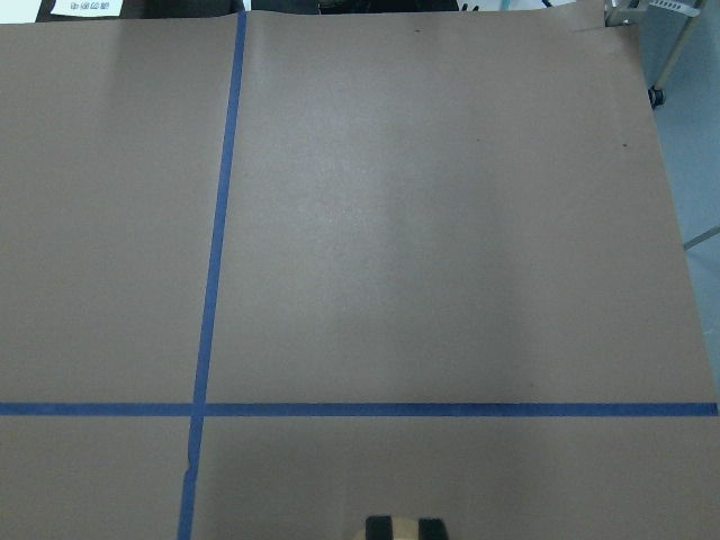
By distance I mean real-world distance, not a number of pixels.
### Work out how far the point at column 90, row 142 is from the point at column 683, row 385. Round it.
56 cm

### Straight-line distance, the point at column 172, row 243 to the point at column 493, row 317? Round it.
28 cm

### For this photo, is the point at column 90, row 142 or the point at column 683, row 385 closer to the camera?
The point at column 683, row 385

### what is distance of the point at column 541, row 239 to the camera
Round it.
45 cm

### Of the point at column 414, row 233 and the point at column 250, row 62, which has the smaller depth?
The point at column 414, row 233

